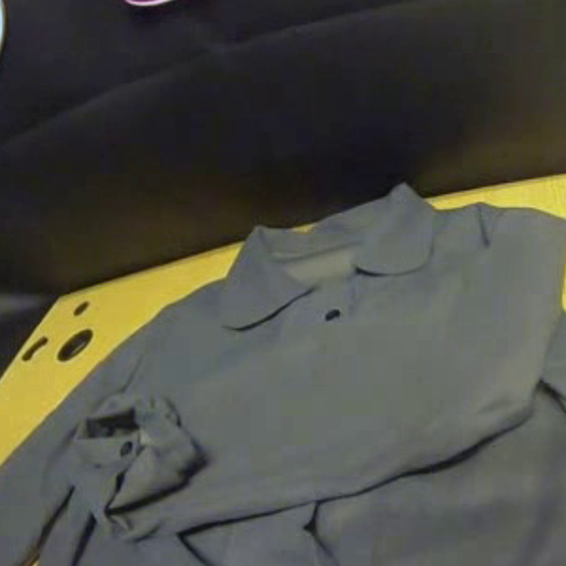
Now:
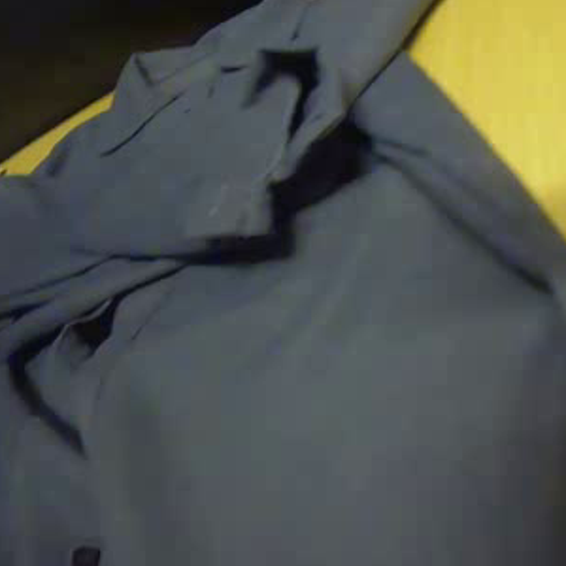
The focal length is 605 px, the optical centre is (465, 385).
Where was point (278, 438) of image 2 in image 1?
out of view
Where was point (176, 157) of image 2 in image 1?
[345, 363]
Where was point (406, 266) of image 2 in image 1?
out of view
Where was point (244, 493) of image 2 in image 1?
out of view
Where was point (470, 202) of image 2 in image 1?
out of view
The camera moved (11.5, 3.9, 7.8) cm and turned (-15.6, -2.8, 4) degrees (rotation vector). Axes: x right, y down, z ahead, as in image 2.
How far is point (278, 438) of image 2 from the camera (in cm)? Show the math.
In image 1: out of view, so can't triangulate
Depth: about 20.4 cm
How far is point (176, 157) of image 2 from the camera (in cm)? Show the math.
In image 1: (345, 363)
Lens distortion: too large to triangulate
Depth: about 33.1 cm
